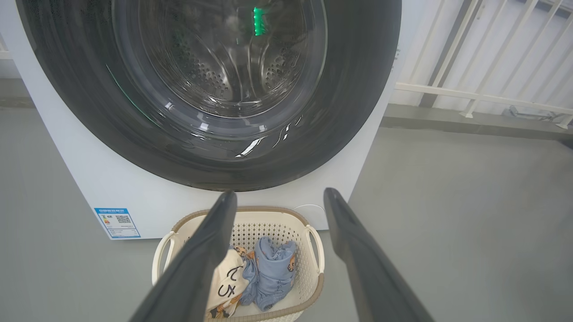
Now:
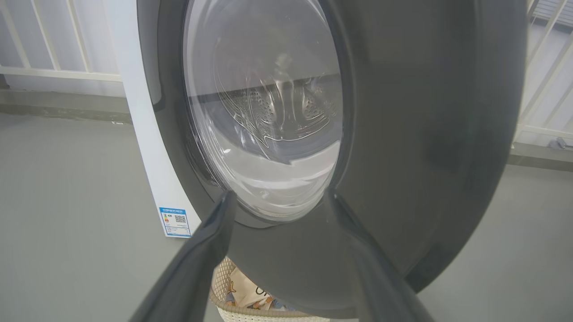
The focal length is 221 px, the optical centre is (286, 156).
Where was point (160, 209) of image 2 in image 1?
[96, 210]
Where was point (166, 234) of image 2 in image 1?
[111, 237]
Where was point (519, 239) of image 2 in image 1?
[481, 205]
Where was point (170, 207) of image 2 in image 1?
[108, 207]
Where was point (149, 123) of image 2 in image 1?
[57, 105]
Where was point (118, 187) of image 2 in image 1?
[50, 186]
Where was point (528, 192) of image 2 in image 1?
[485, 159]
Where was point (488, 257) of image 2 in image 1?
[454, 224]
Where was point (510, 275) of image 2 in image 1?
[474, 240]
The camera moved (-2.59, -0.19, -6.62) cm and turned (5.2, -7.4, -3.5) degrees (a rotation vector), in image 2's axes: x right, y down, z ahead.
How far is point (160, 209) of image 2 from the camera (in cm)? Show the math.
In image 1: (96, 210)
Lens distortion: too large to triangulate
Depth by eye ≈ 53.6 cm
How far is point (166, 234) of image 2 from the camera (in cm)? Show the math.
In image 1: (111, 237)
Lens distortion: too large to triangulate
Depth by eye ≈ 58.5 cm
